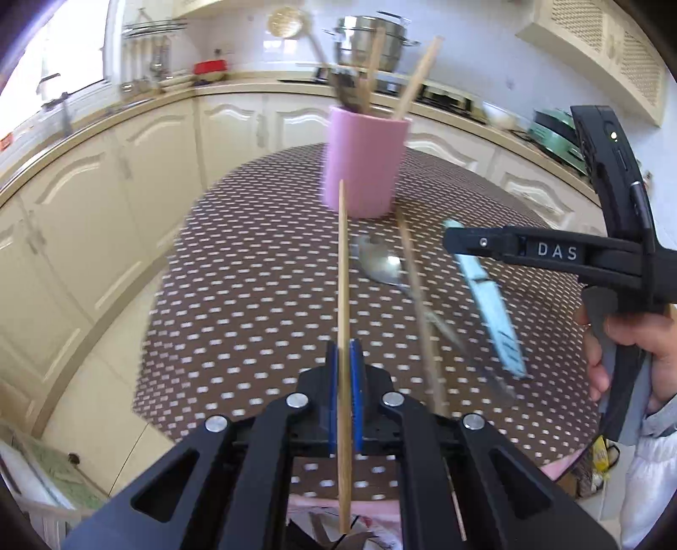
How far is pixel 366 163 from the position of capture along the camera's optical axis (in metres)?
0.231

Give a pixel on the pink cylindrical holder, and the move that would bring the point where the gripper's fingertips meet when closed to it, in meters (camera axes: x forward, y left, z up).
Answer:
[365, 163], offset (0.100, -0.024, 0.148)

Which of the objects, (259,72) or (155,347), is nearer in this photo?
(155,347)

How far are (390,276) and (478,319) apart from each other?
0.085 m

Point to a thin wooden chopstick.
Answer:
[344,271]

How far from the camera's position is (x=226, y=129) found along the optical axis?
86.8 centimetres

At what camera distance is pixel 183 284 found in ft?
0.603

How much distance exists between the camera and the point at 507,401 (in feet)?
0.484

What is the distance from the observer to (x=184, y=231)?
22.7 cm

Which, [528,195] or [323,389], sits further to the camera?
[528,195]

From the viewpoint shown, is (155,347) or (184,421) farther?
(155,347)

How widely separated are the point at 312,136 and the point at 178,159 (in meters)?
0.603

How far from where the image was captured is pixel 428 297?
0.680 ft

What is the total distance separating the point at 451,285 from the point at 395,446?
184 mm

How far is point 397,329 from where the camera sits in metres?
0.182

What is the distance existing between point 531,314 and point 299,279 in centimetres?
22.6

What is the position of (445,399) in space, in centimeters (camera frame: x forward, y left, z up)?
(14.9, -6.9, -7.7)

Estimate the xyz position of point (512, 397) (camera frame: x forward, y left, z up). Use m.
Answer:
(0.150, -0.128, -0.086)

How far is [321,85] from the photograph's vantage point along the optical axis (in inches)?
27.03
